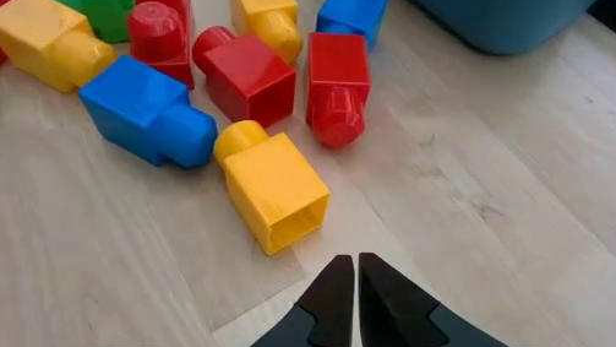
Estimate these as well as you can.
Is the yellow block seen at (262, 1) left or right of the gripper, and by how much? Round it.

left by 4 cm

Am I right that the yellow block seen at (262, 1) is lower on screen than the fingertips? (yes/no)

no

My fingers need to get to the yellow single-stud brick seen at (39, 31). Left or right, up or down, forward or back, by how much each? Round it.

left by 15 cm, then up by 7 cm, then forward by 12 cm

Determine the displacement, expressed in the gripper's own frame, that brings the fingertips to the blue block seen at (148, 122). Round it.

left by 8 cm, then up by 3 cm, then forward by 8 cm

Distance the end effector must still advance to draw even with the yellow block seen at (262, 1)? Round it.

around 15 cm

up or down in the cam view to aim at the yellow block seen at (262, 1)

up

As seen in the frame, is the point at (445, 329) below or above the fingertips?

below

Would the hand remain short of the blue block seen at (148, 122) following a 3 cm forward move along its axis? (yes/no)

yes

